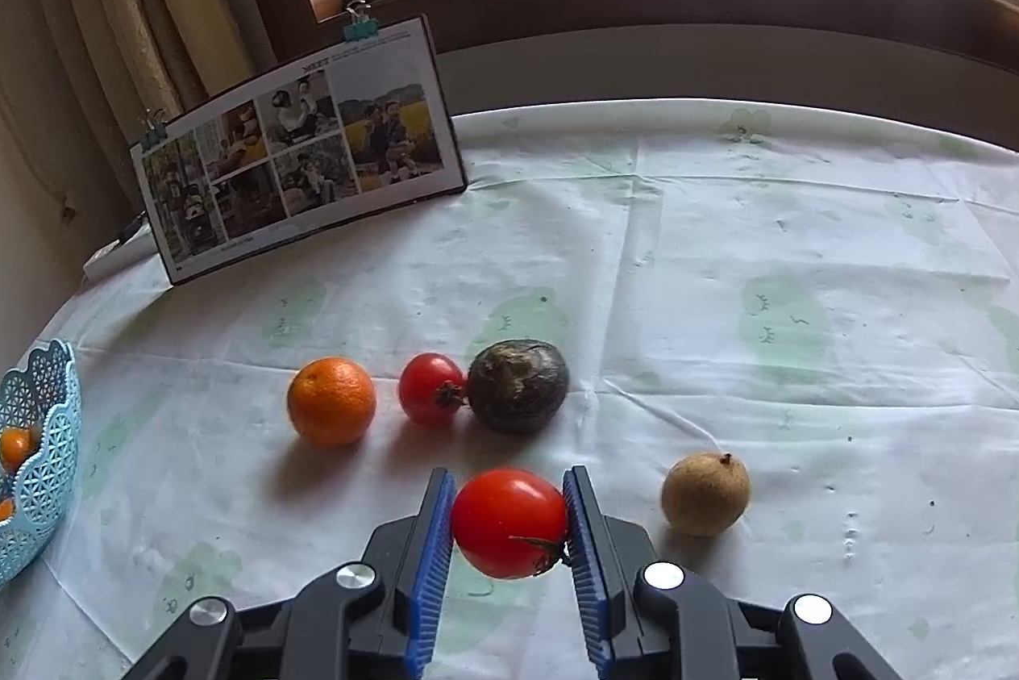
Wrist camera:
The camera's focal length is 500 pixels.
Swinging the camera left or right would put the orange at (x=330, y=400) farther from the centre of view. Which is it?
right
Suppose the red tomato at (x=509, y=520) gets towed away from the orange at (x=330, y=400). Which side of the red tomato at (x=509, y=520) is at the front, left or right?
right
Where should a text box go to avoid covering the pale brown round fruit at (x=704, y=495), left or right?
left
With a depth crop keeping only points closer than some threshold, which of the red tomato at (x=509, y=520) or the smaller tomato at (x=430, y=388) could be kept while the other is removed?
the red tomato
Applying a synthetic depth-of-field filter focused right near the lens, which would lose more detail, the smaller tomato at (x=430, y=388) or the red tomato at (x=509, y=520)?
the smaller tomato
If the pale brown round fruit at (x=704, y=495) were shoved sideways into the dark wrinkled fruit at (x=517, y=388), which side of the pale brown round fruit at (x=704, y=495) would take the hit, left or right, as the camera sees it?
left
